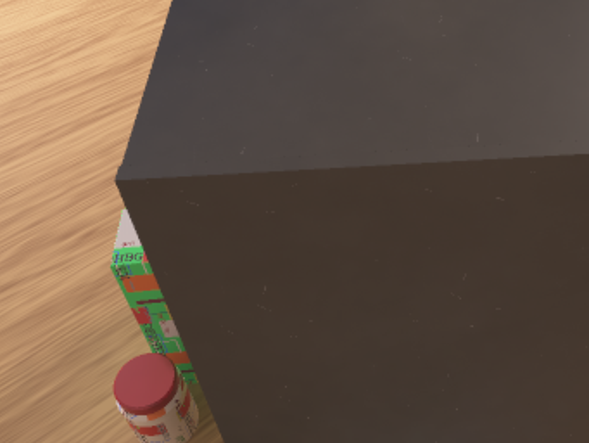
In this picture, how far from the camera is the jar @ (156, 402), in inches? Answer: 23.0 in
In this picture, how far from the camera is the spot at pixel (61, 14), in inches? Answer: 51.4 in
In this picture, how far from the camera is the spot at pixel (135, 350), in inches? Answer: 29.0 in
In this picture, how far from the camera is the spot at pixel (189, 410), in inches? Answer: 24.9 in
